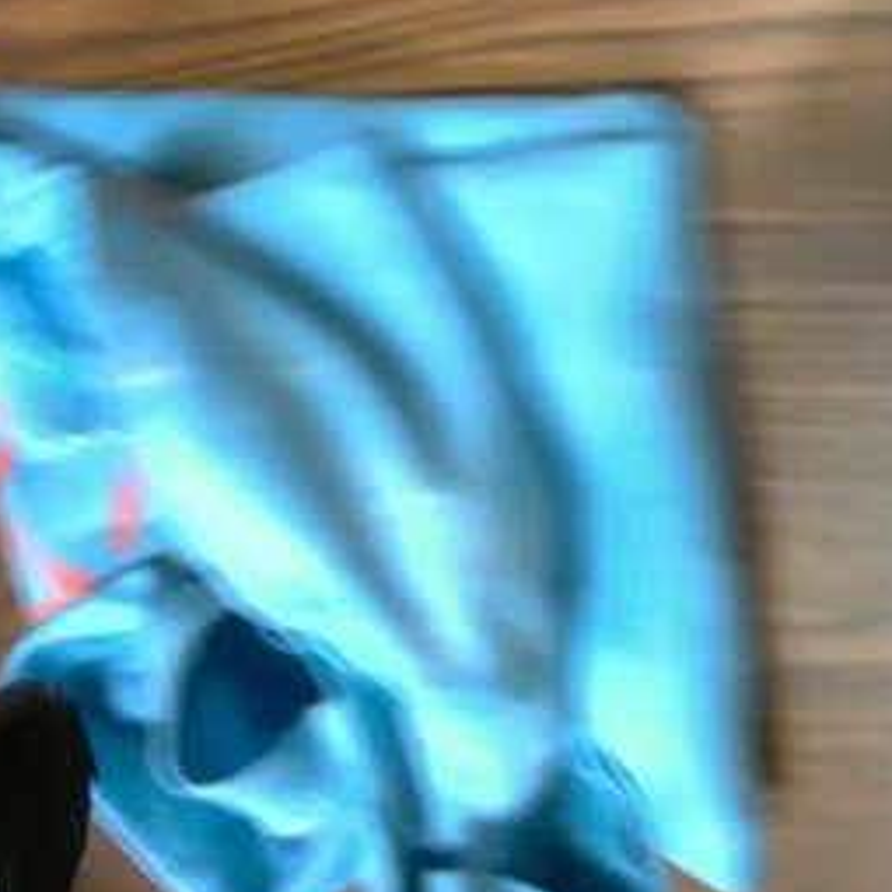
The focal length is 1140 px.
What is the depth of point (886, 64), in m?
0.199
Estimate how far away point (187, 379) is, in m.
0.223
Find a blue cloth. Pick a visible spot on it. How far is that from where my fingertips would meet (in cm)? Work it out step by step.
Where the fingertips would meet: at (613, 744), depth ≈ 9.5 cm
Blue cloth: at (320, 320), depth ≈ 22.9 cm
Ahead = object depth - fingertip depth = 22.9 - 9.5 = 13.4 cm
Right of the fingertips ≈ -6.0 cm
Down from the fingertips ≈ -3.6 cm
Straight-line distance = √(ahead² + right² + down²) = √(13.4² + (-6.0)² + (-3.6)²) = 15.1 cm
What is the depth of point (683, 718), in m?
0.234
